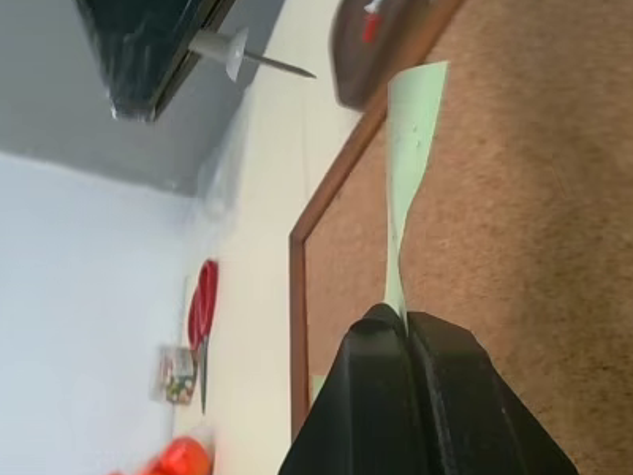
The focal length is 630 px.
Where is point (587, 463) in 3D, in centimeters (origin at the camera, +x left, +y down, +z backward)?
(-5.8, 4.8, -12.6)

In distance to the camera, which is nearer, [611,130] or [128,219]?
[611,130]

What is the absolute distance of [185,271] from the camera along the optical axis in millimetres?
828

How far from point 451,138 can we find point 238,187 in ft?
1.390

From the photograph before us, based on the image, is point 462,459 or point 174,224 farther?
point 174,224

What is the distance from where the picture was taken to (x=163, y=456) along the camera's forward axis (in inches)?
19.14

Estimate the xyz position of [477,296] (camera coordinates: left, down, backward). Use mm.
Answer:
(-46, 17, -177)

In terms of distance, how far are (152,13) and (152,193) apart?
0.825 metres

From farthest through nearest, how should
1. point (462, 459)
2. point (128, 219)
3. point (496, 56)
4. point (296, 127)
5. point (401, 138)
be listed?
point (128, 219)
point (296, 127)
point (496, 56)
point (401, 138)
point (462, 459)

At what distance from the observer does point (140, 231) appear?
33.01 inches

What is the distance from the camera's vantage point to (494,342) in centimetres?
16.5

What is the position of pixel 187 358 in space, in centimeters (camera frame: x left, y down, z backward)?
(13.1, 12.4, -63.3)

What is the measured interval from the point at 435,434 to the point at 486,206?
5.04 inches

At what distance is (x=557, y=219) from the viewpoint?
15.3cm

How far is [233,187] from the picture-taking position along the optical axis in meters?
0.643

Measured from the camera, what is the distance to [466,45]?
218 mm

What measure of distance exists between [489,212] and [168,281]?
0.677 m

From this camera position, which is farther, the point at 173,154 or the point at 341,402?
the point at 173,154

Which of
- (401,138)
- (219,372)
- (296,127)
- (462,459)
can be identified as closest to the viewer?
(462,459)

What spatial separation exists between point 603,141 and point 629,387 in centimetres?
5.8

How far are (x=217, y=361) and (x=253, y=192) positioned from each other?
15.3cm

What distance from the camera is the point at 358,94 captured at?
0.326 meters

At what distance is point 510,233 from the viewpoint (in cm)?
17.0
